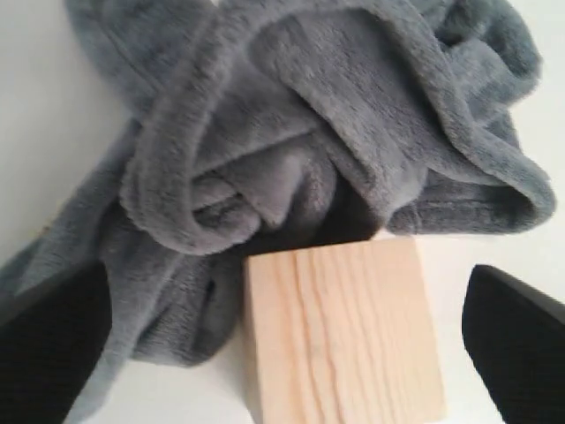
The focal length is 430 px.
1. Robot self-check: advance 10 cm in gripper direction; still short of the grey towel at (264, 133)? Reply YES or NO.
NO
2. how far till the fingertips are even with the wooden cube at (339, 336)
4.9 cm
3. Would the gripper have to move left or right to meet the wooden cube at (339, 336)?
right
4. Relative to the gripper's current aim, how far over and up or down is the grey towel at (264, 133)?
0.8 cm to the left / 3.3 cm up
